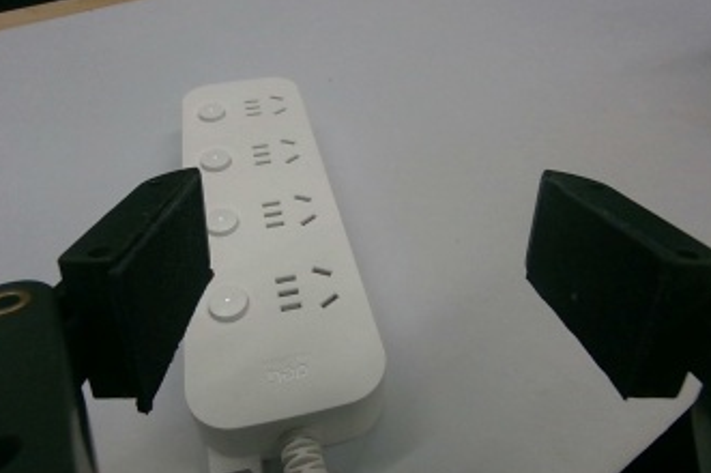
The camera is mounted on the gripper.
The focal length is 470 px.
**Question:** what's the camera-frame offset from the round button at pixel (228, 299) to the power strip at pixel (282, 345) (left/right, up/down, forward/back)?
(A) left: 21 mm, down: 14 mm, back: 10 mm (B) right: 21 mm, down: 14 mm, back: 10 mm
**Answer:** (B)

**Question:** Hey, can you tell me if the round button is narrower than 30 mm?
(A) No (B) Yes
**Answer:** (B)

